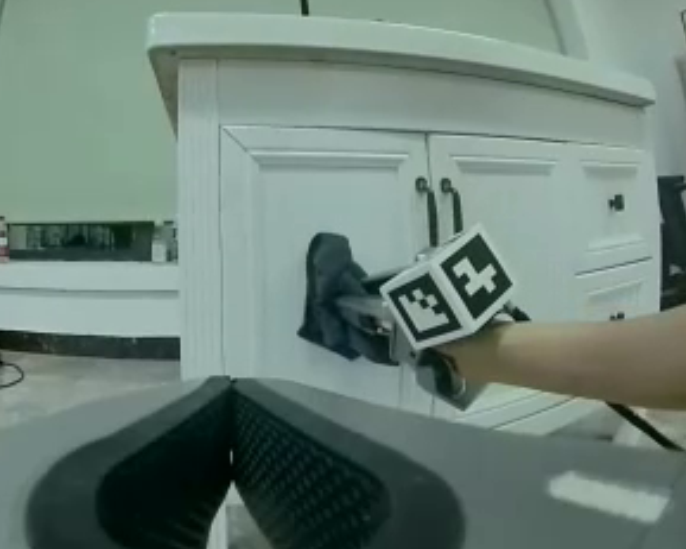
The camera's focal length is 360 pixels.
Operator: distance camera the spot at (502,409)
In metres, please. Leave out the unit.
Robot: 0.57
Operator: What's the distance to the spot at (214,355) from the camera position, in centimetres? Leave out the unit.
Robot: 40
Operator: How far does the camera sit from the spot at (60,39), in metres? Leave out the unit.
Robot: 1.10
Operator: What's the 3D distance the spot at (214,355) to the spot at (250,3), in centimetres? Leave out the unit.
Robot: 173
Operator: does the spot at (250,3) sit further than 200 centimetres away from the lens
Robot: nope
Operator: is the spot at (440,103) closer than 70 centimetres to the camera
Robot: yep
